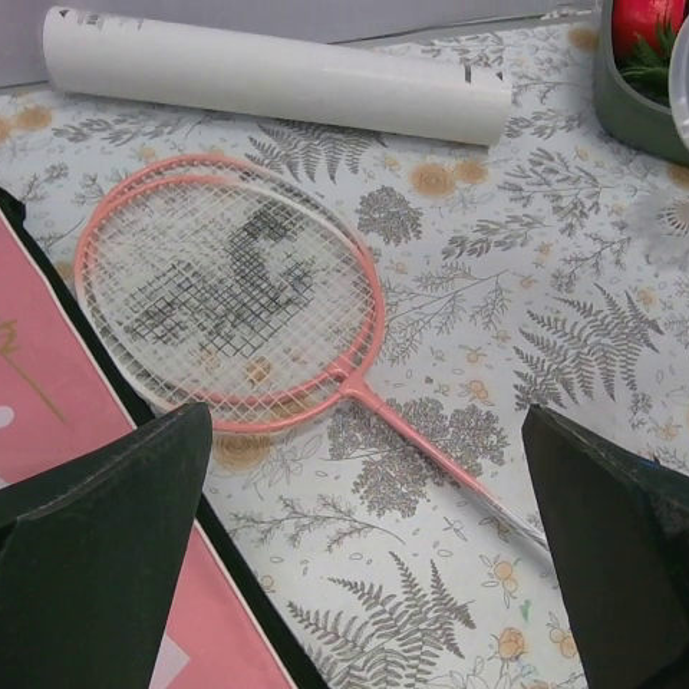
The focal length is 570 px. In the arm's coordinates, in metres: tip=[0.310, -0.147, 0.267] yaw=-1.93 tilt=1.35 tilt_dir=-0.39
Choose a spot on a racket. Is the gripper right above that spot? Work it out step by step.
Racket: pixel (230, 294)
Going straight down, the gripper lands at: (315, 548)
Offset right in the image ≈ -0.075 m
Offset up in the image ≈ 0.183 m
Image right, in the arm's axes = (cos(yaw), sin(yaw)) = (cos(-1.93), sin(-1.93)) = (-0.352, -0.936)
Image up, in the arm's axes = (-sin(yaw), cos(yaw)) = (0.936, -0.352)
Move = offset right * image right + offset up * image up = -0.075 * (-0.352, -0.936) + 0.183 * (0.936, -0.352) = (0.198, 0.006) m
New position = tip + move = (0.310, -0.147) + (0.198, 0.006) = (0.508, -0.141) m
Length of the move = sqrt(0.198^2 + 0.006^2) = 0.198 m
Lined up (within 0.02 m)? 0.198 >= 0.02, so no
